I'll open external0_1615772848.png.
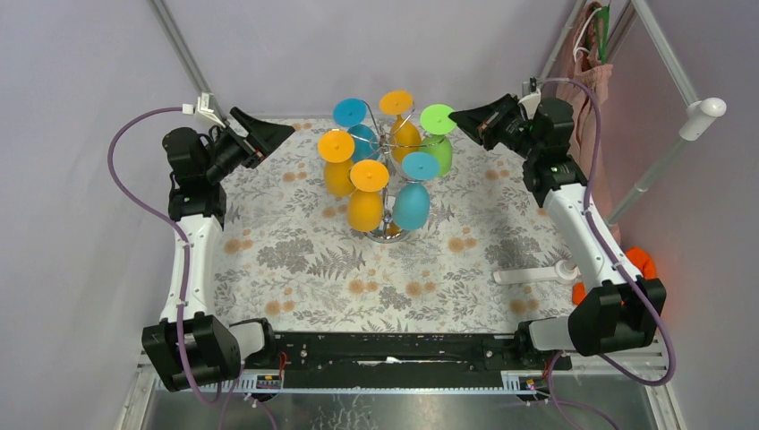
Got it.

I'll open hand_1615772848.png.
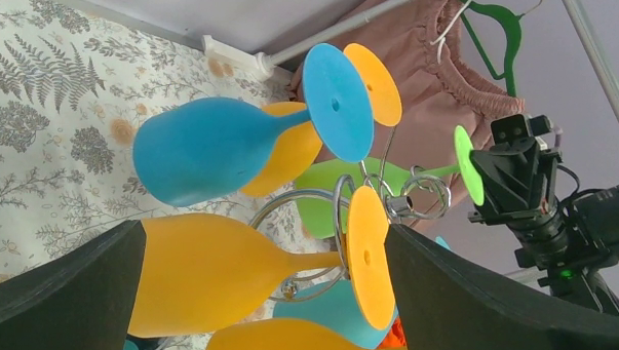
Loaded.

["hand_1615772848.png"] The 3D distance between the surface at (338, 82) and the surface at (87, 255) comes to 0.205 metres.
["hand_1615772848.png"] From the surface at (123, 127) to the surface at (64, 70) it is 0.100 metres.
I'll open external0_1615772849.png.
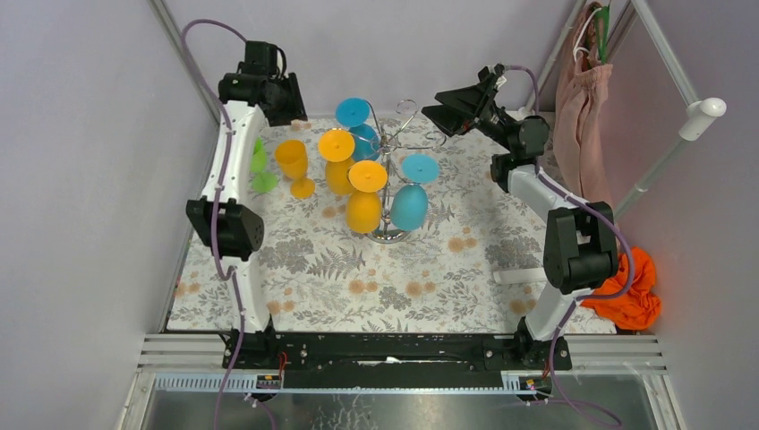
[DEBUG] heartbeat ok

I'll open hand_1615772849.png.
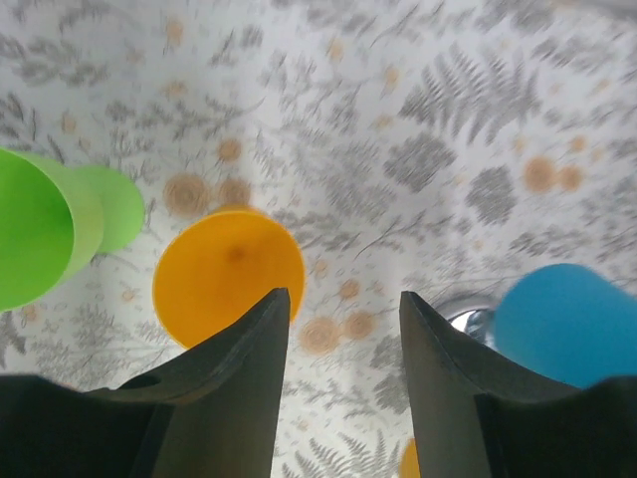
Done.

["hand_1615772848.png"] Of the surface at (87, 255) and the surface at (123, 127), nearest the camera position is the surface at (87, 255).
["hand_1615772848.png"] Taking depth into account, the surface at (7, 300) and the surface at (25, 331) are 0.008 metres apart.
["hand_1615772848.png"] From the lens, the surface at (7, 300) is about 0.077 metres away.
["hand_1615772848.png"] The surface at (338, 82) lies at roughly 0.281 metres from the camera.
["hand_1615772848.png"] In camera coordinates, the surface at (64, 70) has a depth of 0.518 metres.
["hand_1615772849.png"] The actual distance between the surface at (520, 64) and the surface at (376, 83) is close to 0.158 metres.
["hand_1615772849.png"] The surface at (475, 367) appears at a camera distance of 0.079 metres.
